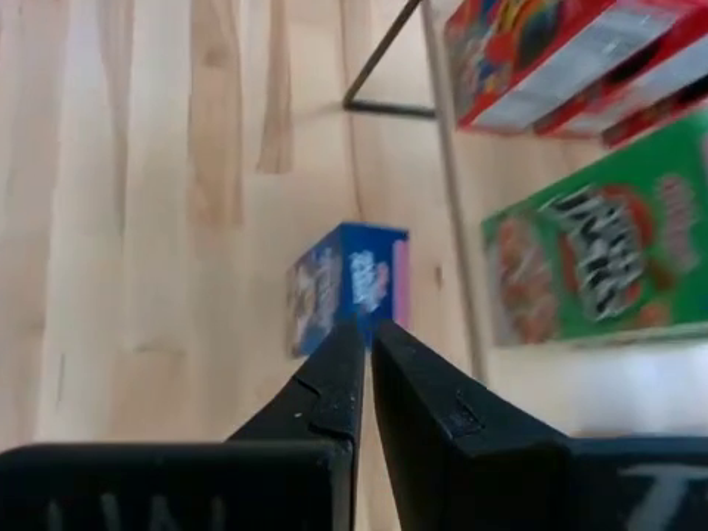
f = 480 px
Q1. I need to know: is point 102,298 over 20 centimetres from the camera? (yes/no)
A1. yes

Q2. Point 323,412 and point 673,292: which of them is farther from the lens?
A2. point 673,292

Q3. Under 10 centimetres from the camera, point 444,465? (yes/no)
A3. yes

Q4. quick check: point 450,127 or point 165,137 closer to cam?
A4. point 450,127

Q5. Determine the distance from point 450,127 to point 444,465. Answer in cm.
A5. approx. 25.1 centimetres

